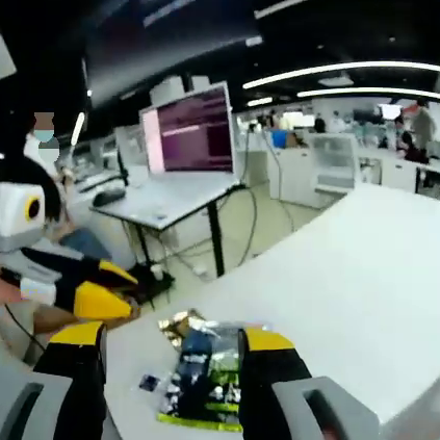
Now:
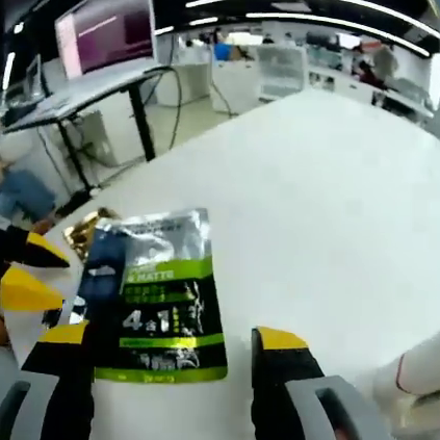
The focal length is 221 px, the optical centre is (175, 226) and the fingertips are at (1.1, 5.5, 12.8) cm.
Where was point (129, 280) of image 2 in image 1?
[215, 367]
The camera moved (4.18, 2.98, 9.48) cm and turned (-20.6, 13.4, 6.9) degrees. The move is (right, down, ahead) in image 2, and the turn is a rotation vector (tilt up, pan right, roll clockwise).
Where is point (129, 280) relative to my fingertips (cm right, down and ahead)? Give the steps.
Match in image 1: (215, 367)
Lens distortion: too large to triangulate
Depth: about 17.8 cm
Right of the camera: about -3.8 cm
Down from the camera: about 4.5 cm
Offset = (right, down, depth) - fingertips = (-3.8, 4.5, 17.8) - (1.1, 5.5, 12.8) = (-4.9, -1.0, 5.0) cm
Between the fingers? no
